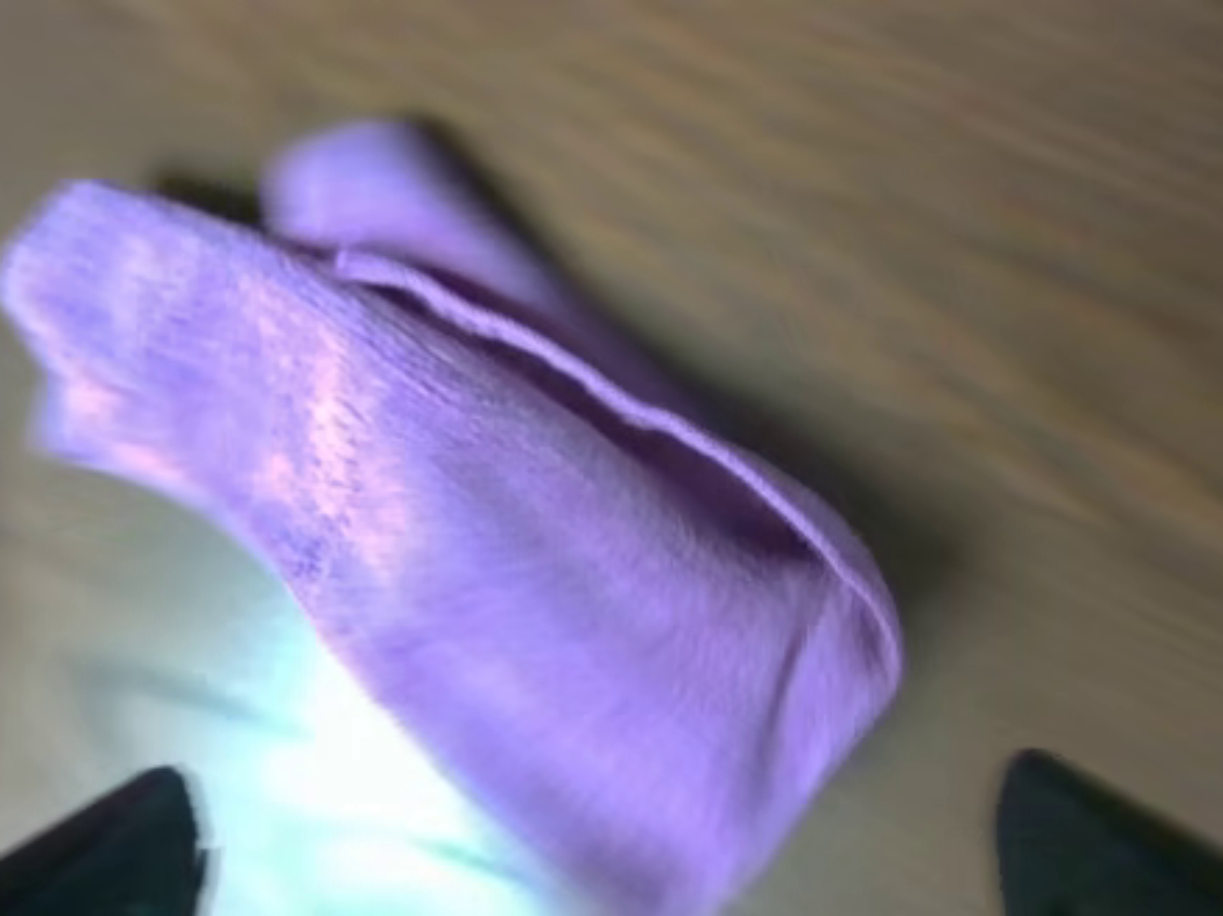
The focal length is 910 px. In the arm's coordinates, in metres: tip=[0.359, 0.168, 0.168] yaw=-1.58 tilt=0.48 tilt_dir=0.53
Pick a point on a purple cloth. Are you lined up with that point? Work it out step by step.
Purple cloth: at (598, 601)
Going straight down, the gripper lands at: (727, 619)
Error right in the picture ≈ -0.036 m
Error up in the picture ≈ 0.004 m
Picture right, in the arm's axes = (cos(yaw), sin(yaw)) = (cos(-1.58), sin(-1.58)) = (-0.009, -1.000)
Picture up, in the arm's axes = (-sin(yaw), cos(yaw)) = (1.000, -0.009)
Move = error right × picture right + error up × picture up = -0.036 × (-0.009, -1.000) + 0.004 × (1.000, -0.009) = (0.004, 0.036) m
Target = tip + move = (0.359, 0.168) + (0.004, 0.036) = (0.363, 0.204) m
Length of the move = √(0.004² + 0.036²) = 0.036 m
Lined up (within 0.02 m)? 0.036 ≥ 0.02, so no
